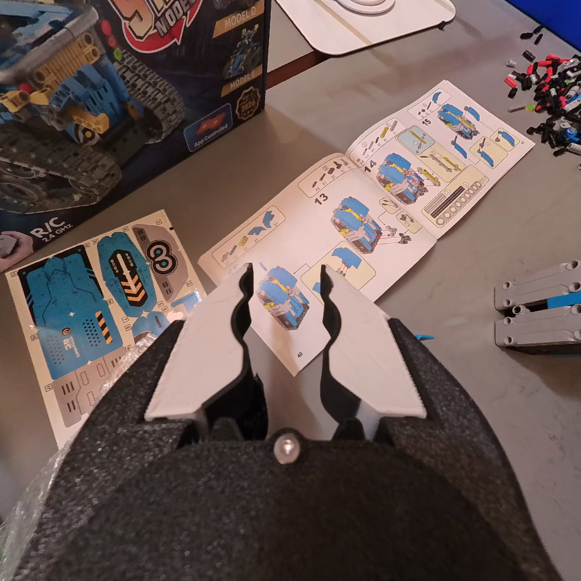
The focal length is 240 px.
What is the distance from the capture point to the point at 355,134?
0.26 m

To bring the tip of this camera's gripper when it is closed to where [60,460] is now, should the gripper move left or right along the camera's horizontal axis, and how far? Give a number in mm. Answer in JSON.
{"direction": "left", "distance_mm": 136}

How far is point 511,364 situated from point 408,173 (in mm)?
194

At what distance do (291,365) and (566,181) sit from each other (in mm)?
359

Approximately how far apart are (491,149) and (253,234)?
28.1cm

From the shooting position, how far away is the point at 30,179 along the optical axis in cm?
15.9

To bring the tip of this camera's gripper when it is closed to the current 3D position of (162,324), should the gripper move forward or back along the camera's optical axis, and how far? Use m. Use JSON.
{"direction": "forward", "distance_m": 0.042}

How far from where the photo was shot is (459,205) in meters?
0.23

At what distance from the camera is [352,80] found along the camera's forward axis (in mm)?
287

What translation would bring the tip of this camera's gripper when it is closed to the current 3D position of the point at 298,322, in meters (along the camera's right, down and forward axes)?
(0.006, 0.041, 0.045)

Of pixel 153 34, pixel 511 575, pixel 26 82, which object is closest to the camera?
pixel 511 575

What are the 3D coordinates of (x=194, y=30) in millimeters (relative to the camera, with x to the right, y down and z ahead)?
(-63, -170, 160)

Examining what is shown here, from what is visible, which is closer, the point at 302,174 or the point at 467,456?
the point at 467,456

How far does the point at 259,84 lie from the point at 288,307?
0.704 ft

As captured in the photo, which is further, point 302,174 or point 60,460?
point 302,174

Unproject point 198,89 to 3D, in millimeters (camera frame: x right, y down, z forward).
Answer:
(-73, -159, 192)

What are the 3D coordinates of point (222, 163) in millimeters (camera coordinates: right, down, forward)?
(-67, -126, 241)

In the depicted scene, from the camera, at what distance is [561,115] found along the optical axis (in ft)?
0.96

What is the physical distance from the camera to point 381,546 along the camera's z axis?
0.130ft

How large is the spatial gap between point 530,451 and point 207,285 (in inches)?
11.26

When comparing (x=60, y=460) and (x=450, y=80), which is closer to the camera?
(x=60, y=460)

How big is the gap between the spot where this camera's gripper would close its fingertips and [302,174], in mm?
115

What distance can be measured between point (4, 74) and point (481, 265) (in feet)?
1.14

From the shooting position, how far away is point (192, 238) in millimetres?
217

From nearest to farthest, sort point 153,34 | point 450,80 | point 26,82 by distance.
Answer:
point 26,82 < point 153,34 < point 450,80

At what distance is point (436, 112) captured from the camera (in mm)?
278

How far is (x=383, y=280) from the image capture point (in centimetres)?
20.3
